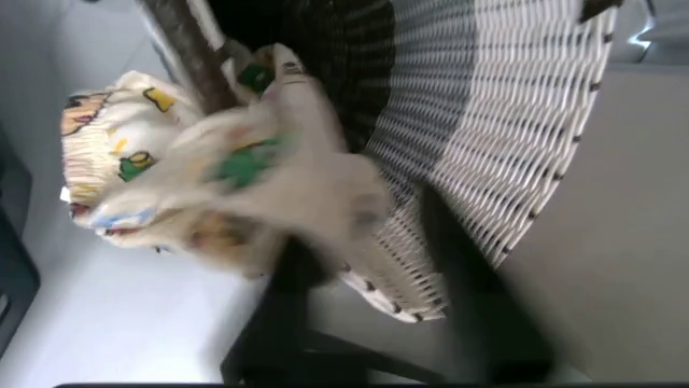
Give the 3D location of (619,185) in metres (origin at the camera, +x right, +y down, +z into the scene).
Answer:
(0.691, -0.023, 0.855)

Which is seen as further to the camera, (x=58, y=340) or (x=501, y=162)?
(x=58, y=340)

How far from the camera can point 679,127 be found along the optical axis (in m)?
0.817

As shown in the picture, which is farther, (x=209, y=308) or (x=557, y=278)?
(x=557, y=278)

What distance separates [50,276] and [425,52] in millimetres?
667

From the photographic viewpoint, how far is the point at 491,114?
0.380 m

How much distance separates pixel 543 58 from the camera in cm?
32.6

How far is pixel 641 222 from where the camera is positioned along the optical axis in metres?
0.799

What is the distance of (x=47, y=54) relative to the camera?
473mm

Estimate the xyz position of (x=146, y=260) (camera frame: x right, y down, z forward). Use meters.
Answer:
(-0.340, 0.114, 0.607)

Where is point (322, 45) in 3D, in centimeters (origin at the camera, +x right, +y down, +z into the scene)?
(-3.4, -26.6, 62.3)

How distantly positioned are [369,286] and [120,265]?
1.705ft

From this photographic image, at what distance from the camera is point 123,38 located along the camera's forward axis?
0.505m

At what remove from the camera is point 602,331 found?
778mm

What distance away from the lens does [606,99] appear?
3.105 feet

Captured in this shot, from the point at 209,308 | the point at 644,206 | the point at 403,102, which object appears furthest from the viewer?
the point at 644,206

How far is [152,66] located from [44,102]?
0.152 m

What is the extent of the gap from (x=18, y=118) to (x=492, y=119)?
2.034 ft

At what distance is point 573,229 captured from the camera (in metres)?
0.891

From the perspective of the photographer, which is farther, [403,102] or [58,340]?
[58,340]

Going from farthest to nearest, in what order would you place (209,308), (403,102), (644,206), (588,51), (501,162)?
(644,206), (209,308), (403,102), (501,162), (588,51)

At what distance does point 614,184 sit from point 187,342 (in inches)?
41.44

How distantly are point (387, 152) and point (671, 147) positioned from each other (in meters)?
0.781
